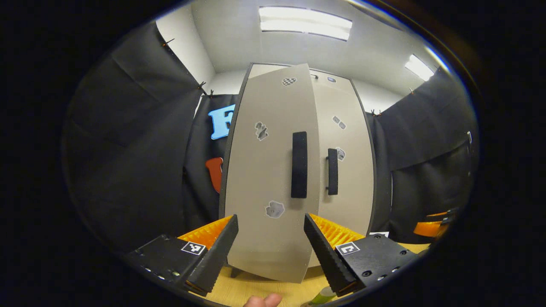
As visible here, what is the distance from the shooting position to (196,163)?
0.93 metres

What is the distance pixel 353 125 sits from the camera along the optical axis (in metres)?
0.45

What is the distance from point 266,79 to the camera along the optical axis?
454mm

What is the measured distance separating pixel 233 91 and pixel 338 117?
63.84 inches

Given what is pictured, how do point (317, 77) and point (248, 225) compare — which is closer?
point (248, 225)

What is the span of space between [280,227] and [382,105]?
8.171 ft

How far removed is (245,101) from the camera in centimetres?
45.0

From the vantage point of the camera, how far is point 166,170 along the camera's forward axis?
67.2 cm

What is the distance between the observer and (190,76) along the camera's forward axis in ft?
2.42

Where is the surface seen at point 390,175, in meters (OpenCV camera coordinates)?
(1.232, 0.241, 1.077)

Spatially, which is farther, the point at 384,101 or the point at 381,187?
the point at 384,101

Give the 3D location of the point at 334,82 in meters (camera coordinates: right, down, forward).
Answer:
(0.260, -0.374, 0.494)

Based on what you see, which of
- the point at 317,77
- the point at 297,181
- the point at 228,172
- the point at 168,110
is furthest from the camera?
the point at 168,110

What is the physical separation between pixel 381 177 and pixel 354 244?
1.46 m

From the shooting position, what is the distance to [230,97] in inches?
45.19

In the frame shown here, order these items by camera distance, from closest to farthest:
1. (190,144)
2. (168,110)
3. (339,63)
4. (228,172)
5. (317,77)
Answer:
(228,172)
(317,77)
(168,110)
(190,144)
(339,63)

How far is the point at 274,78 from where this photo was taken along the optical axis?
1.446ft

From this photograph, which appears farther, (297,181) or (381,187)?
(381,187)

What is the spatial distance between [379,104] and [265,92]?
219.9cm

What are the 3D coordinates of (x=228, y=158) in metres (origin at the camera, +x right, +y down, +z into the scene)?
(-0.144, 0.008, 0.405)

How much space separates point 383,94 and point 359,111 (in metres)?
2.31

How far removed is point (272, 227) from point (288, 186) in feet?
0.42

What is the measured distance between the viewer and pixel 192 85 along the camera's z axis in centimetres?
81.4
